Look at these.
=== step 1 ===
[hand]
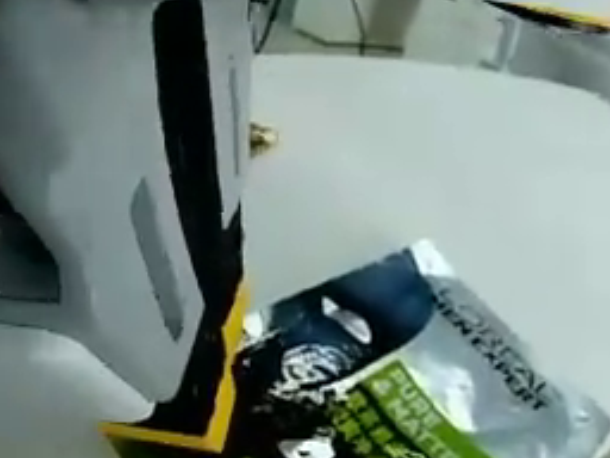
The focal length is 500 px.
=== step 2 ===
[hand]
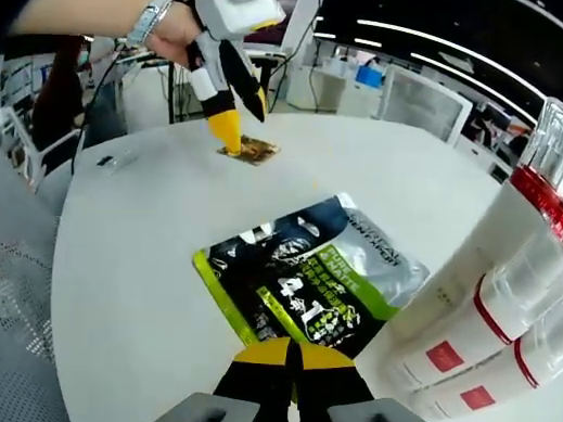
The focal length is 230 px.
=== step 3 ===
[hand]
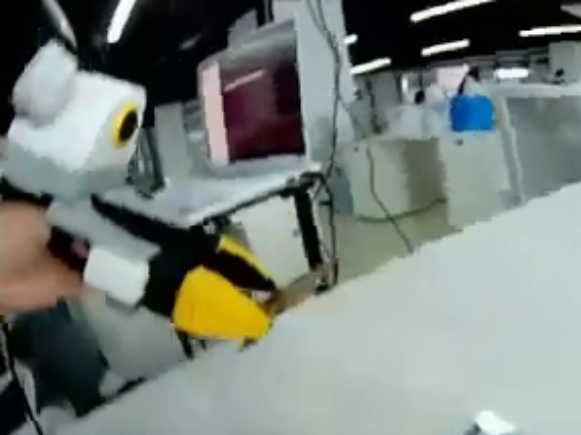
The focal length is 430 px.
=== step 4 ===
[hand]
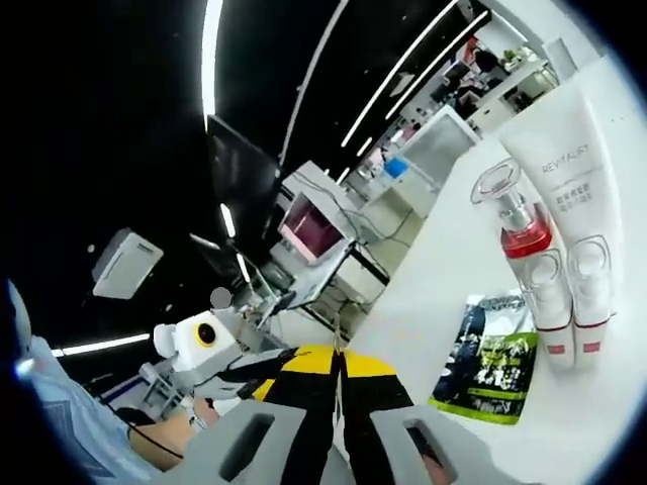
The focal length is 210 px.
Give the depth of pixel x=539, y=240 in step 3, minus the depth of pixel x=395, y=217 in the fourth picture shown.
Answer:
-2774 mm.
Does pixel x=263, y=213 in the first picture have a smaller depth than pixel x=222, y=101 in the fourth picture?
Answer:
Yes.
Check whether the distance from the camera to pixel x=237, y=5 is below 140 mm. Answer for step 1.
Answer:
Yes.
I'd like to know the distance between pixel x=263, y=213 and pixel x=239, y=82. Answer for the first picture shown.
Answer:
About 143 mm.
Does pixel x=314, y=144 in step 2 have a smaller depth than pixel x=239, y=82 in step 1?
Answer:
No.
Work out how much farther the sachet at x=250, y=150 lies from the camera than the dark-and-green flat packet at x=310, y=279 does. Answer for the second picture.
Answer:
About 146 mm.
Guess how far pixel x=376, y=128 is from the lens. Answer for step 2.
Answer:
About 551 mm.
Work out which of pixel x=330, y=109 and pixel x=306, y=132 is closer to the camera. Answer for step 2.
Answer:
Pixel x=306, y=132.
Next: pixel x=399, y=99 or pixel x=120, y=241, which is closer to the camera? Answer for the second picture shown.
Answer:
Pixel x=120, y=241.
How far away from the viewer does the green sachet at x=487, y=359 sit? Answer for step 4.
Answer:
About 163 mm.
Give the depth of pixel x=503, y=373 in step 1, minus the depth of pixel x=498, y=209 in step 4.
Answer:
79 mm.
